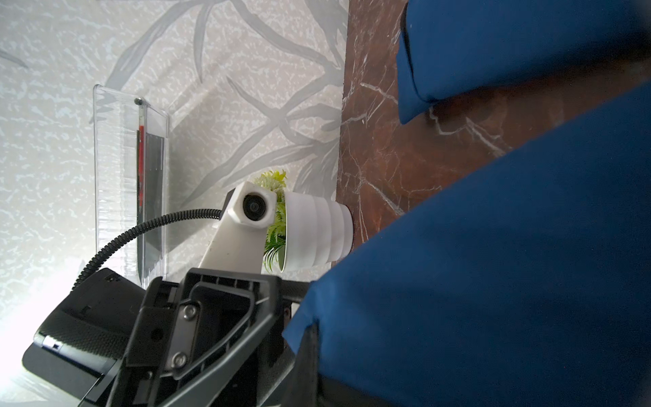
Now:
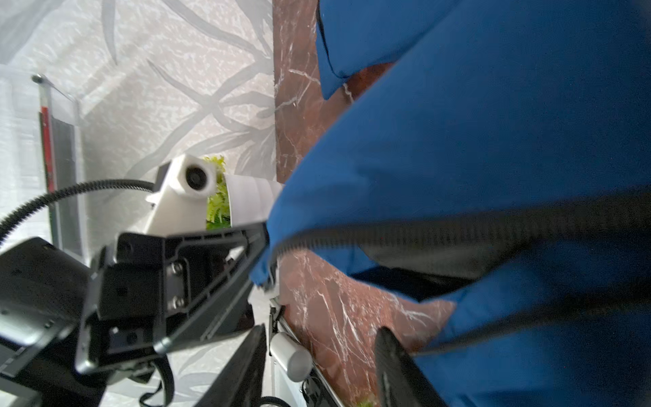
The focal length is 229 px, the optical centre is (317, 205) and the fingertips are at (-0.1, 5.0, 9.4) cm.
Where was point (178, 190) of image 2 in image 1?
[236, 220]
